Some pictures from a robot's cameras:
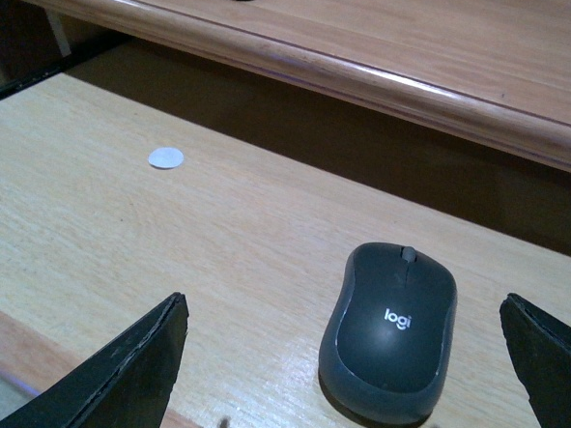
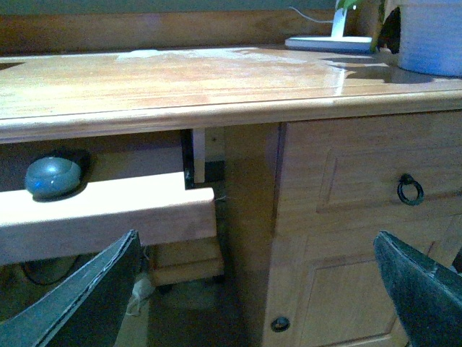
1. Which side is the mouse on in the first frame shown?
right
